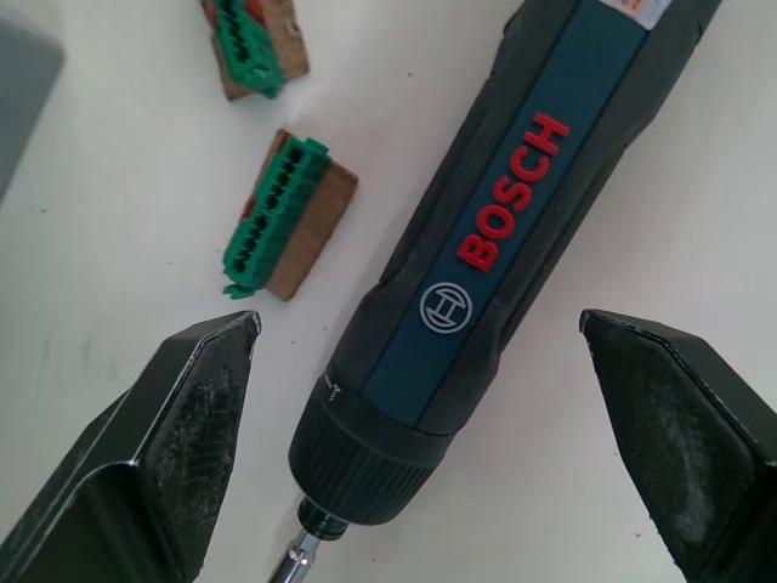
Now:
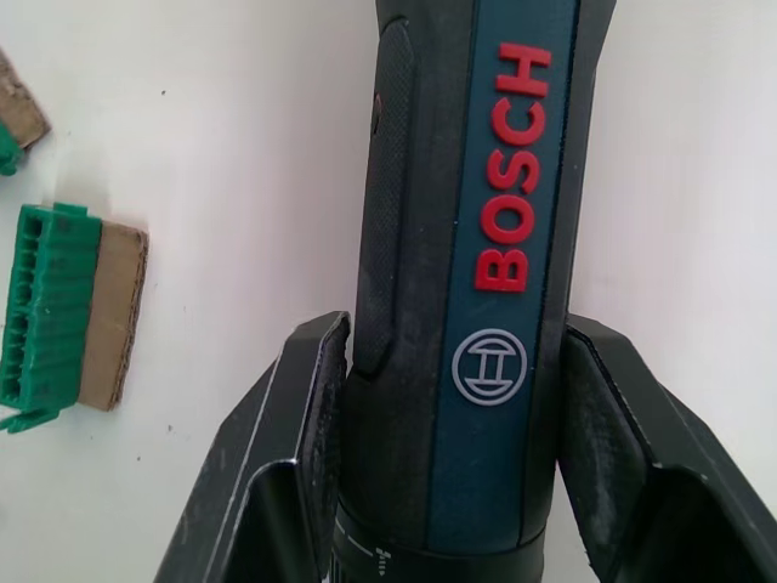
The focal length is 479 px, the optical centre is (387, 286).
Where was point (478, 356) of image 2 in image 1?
moved
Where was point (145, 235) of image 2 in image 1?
[358, 180]
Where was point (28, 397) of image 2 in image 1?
[249, 276]
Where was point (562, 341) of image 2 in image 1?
on the gripper
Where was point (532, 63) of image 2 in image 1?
moved
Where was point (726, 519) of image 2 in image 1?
on the gripper
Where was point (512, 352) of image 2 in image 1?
moved
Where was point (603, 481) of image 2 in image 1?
on the gripper
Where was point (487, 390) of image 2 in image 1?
moved
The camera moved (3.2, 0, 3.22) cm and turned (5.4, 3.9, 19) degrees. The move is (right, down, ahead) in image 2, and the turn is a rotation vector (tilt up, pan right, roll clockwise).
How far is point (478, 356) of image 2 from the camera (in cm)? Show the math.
In image 1: it moved, so can't triangulate
Depth by eye ~ 7.4 cm
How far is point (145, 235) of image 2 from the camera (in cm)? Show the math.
In image 1: (358, 180)
Lens distortion: small
Without the rotation = (358, 180) rotated by (-5.4, -3.9, -19) degrees = (301, 245)
Disparity in x = 301 - 145 = 156 px
Pixels from centre = 301 - 387 = -86 px
Depth = (focal length * move right - pixels from centre * move ahead) / disparity = (479 * 3.2 - (-86) * 3.22) / 156 = (1532.8 - (-276.92)) / 156 = 1809.72 / 156 = 11.6 cm
